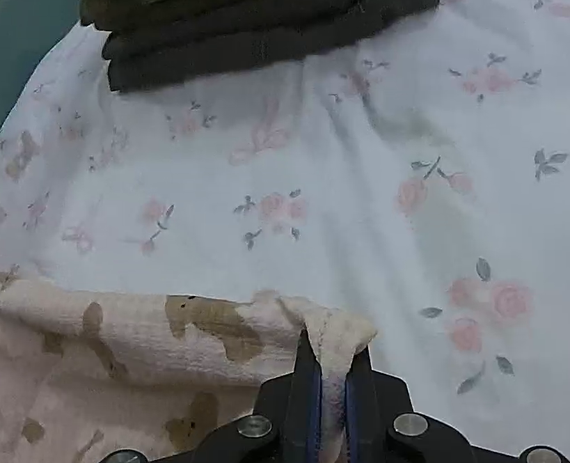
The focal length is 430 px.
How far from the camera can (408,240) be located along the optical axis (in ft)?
0.680

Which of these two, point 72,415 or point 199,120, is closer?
point 72,415

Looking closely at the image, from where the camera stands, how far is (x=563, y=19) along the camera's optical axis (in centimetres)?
22.4

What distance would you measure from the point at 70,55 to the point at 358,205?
531mm

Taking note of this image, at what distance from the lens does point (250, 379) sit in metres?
0.145

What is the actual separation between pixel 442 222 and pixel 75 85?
480 mm

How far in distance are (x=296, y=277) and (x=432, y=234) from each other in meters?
0.075

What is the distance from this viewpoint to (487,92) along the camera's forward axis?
0.224m

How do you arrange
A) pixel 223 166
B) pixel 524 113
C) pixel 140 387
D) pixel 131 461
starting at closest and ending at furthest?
1. pixel 131 461
2. pixel 140 387
3. pixel 524 113
4. pixel 223 166

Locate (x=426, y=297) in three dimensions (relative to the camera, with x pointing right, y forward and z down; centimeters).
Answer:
(6.5, 18.8, 3.1)

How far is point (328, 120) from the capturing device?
27.7 cm

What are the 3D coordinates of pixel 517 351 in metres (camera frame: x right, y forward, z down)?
(0.095, 0.154, 0.051)

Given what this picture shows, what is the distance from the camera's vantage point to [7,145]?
484 mm

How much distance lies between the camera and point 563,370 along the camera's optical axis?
0.140 meters

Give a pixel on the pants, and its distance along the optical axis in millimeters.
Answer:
(87, 384), 192 millimeters

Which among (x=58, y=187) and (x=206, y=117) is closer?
(x=206, y=117)

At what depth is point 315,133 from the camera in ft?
0.910

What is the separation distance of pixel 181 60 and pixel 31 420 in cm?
30.6
